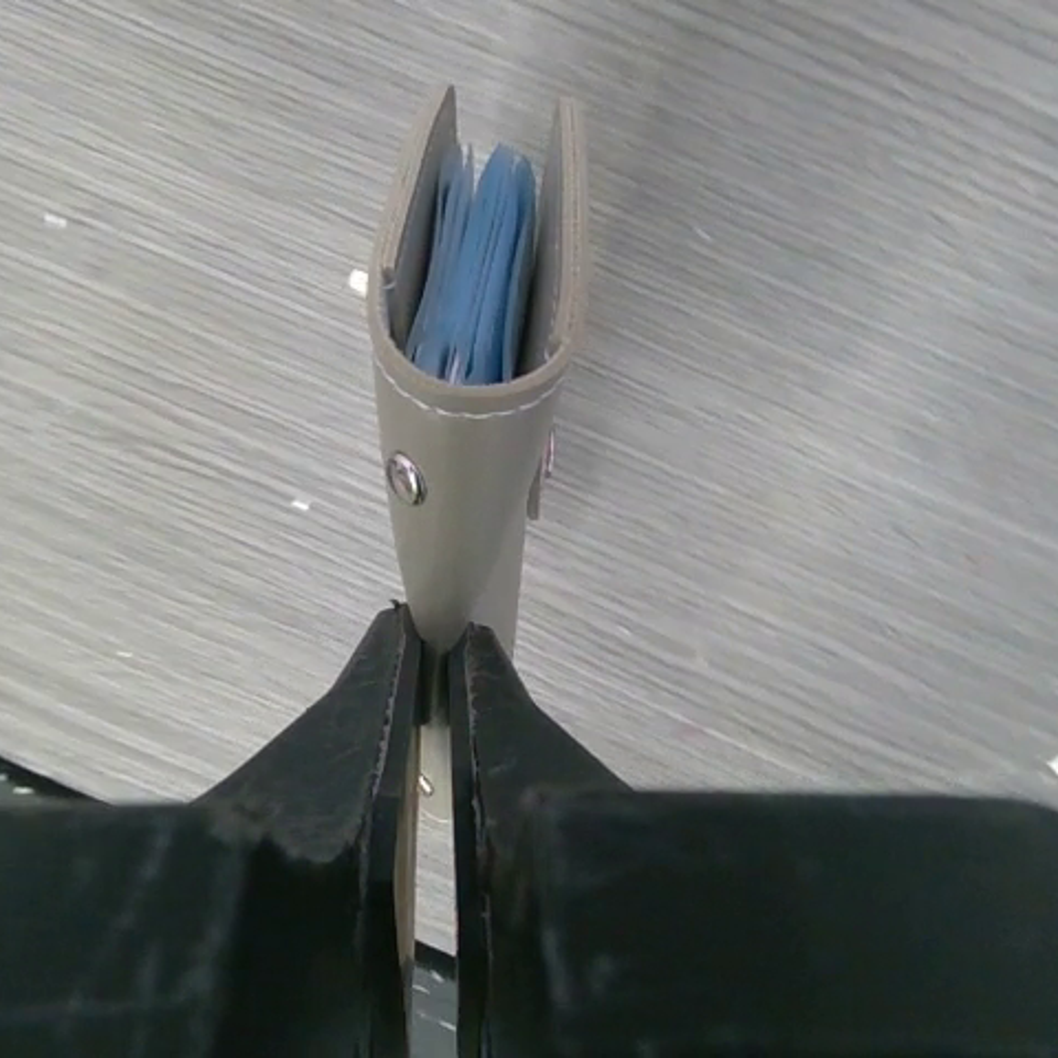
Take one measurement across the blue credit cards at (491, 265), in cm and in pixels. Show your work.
True size ≈ 1.5 cm
Edges: (430, 254), (532, 273)
Size in the image = √((532 − 430)² + (273 − 254)²) = 104 px
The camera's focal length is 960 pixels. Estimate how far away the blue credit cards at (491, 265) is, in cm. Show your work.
Distance = focal length × true size / size in the image = 960 × 1.5 / 104 = 13.8 cm
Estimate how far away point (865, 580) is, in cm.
24.4
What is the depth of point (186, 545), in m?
0.269
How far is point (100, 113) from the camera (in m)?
0.229
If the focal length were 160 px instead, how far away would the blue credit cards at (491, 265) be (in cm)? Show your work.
Distance = focal length × true size / size in the image = 160 × 1.5 / 104 = 2.3 cm
